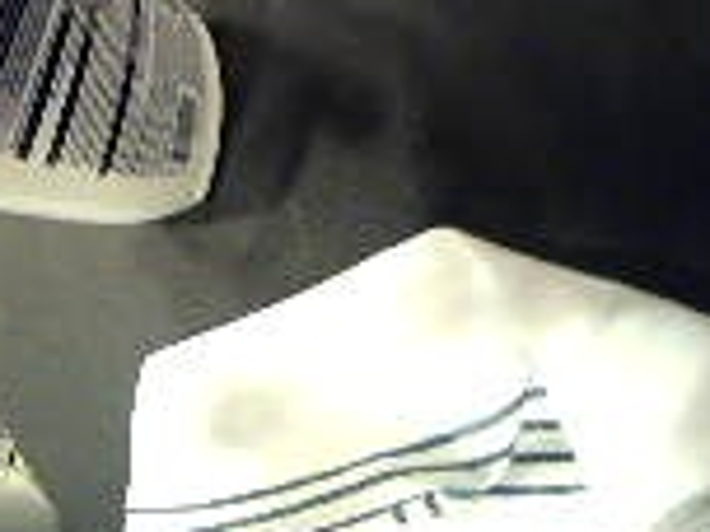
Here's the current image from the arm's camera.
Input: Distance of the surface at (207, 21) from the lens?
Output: 5.3 inches.
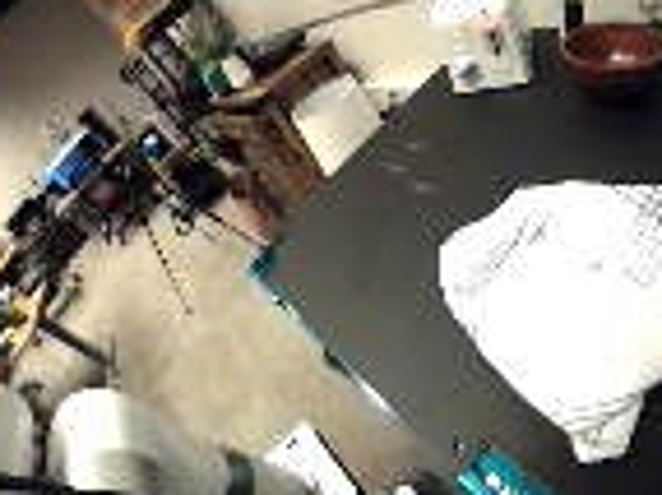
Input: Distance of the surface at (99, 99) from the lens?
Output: 181.7 inches.
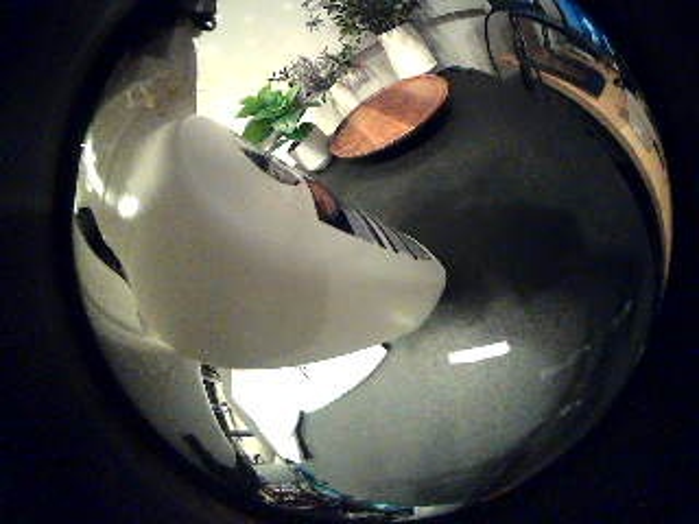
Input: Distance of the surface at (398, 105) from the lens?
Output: 10.4 inches.
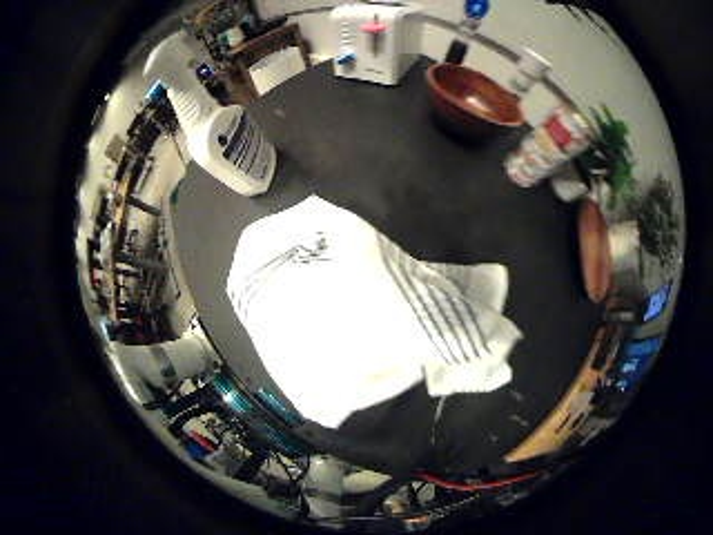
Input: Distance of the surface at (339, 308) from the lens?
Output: 7.4 inches.
